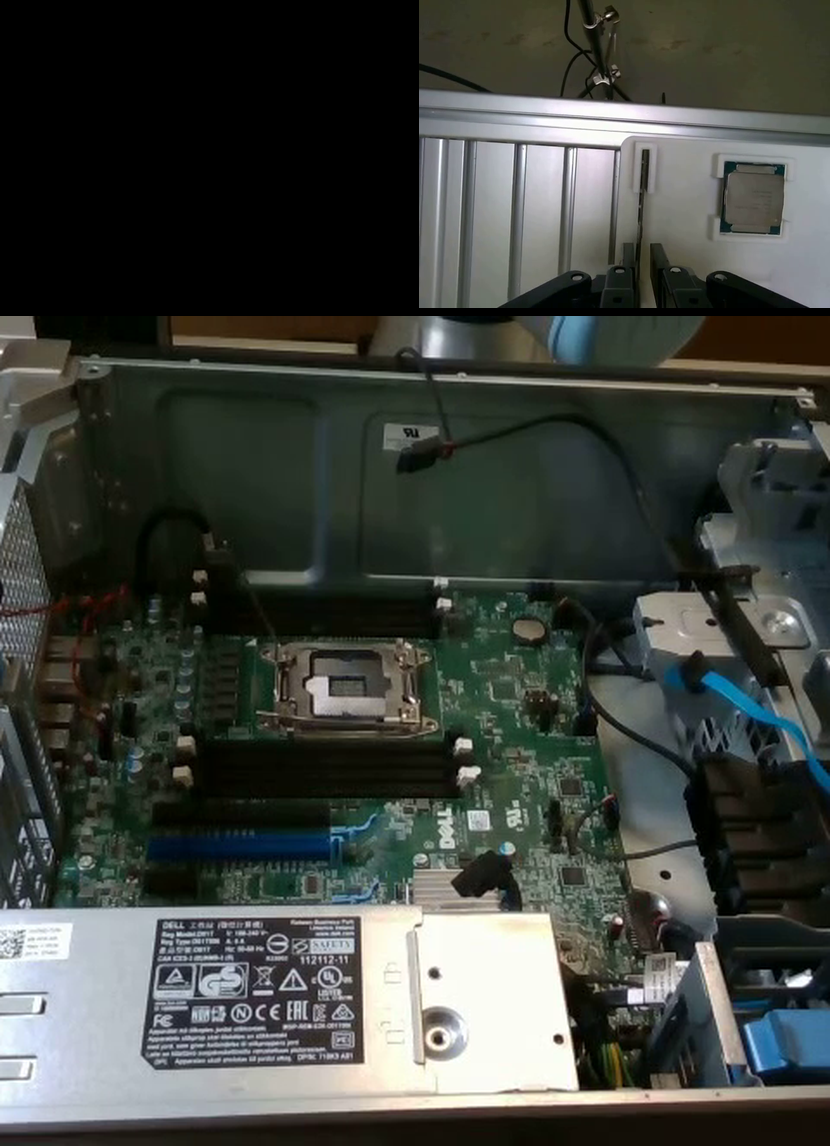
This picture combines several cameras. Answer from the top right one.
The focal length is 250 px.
* **pixel (601,79) depth value:** 65.9 centimetres
* **camera-to-processor chip located at (753,203) distance:** 18.1 centimetres
* **estimated depth of the white holder located at (701,193):** 19.3 centimetres
* **the ram located at (641,212) z distance from camera:** 19.0 centimetres
* **the processor chip located at (753,203) distance from the white holder located at (701,193):** 3.7 centimetres
* **range the raised white bracket located at (652,169) to pixel (601,79):** 53.1 centimetres
